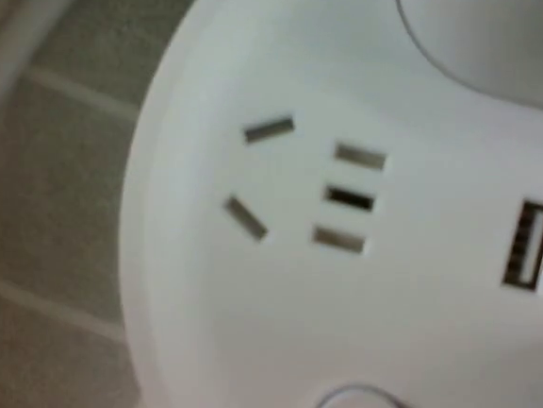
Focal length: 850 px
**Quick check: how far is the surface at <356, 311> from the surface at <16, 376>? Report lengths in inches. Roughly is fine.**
3 inches

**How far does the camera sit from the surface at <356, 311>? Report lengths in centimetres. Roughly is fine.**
13 centimetres

